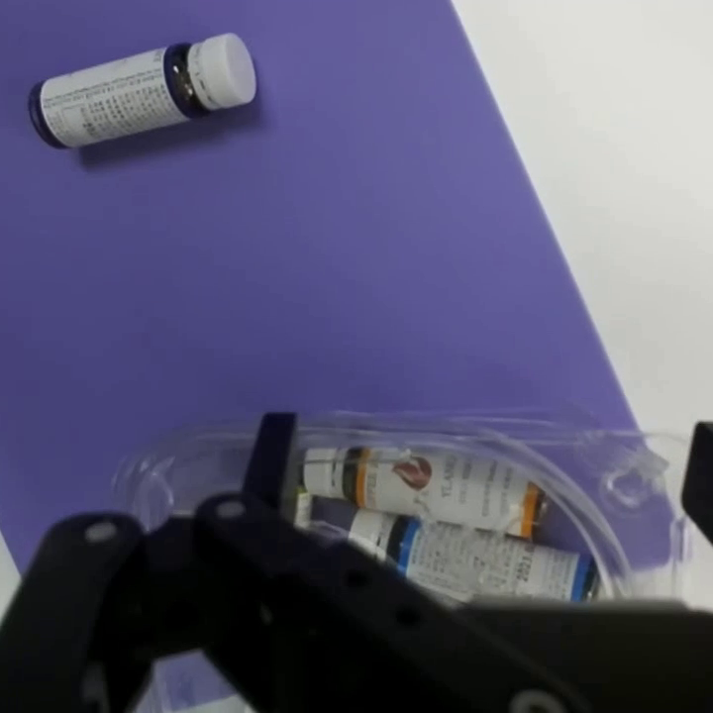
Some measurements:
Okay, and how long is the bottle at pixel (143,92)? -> 8.1 centimetres.
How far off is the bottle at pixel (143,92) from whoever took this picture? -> 24.0 centimetres.
